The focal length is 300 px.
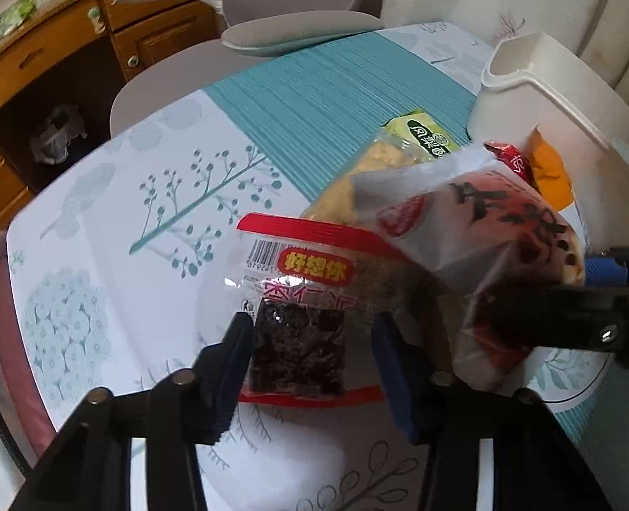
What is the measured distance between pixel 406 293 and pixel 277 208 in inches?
3.51

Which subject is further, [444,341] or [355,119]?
[355,119]

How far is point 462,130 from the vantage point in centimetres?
22.0

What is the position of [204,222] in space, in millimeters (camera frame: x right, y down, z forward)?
(-65, -19, 168)

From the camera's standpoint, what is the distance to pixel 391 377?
0.087m

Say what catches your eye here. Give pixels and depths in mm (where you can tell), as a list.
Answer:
- pink cushion (13, 330)
- grey chair (301, 30): 247 mm
- teal striped runner (335, 94): 226 mm

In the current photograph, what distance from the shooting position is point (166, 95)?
0.507 metres

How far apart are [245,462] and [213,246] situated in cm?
11.6

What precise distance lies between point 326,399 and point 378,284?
53mm

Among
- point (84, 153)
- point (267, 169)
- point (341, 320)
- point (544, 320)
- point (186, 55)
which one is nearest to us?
point (544, 320)

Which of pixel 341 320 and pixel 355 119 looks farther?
pixel 355 119

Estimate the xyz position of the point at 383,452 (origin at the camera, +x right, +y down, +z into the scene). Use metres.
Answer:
(0.034, 0.096, 0.122)

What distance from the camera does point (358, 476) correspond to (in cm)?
11.6

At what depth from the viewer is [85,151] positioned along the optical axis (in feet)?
3.086

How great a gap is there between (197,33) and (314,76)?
83.2 cm

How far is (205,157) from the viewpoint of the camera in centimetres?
18.9

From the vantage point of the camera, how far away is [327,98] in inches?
8.76

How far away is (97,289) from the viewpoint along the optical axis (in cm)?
14.5
